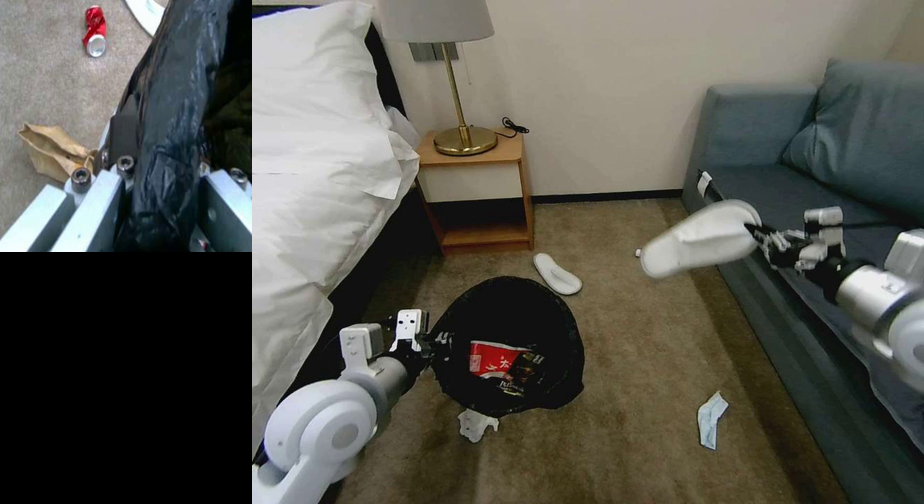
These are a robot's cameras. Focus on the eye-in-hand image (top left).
### What's the depth of the surface at 64,33 in this frame?
A. 0.326 m
B. 0.630 m
C. 1.216 m
D. 2.346 m
B

### What's the depth of the red can @ 94,30 in this frame?
A. 0.281 m
B. 0.605 m
C. 1.305 m
B

### What's the depth of the surface at 96,66 in this frame?
A. 4.966 m
B. 1.223 m
C. 0.607 m
D. 2.464 m
C

### What's the depth of the surface at 34,86 in this frame?
A. 0.345 m
B. 0.883 m
C. 0.216 m
D. 0.552 m
D

### What's the depth of the surface at 26,89 in this frame?
A. 0.960 m
B. 0.545 m
C. 0.176 m
D. 0.310 m
B

### What's the depth of the surface at 223,194 in this frame?
A. 0.148 m
B. 0.085 m
B

### Along the viewing direction, how far away is the surface at 73,138?
A. 0.522 m
B. 2.112 m
C. 4.250 m
D. 1.050 m
A

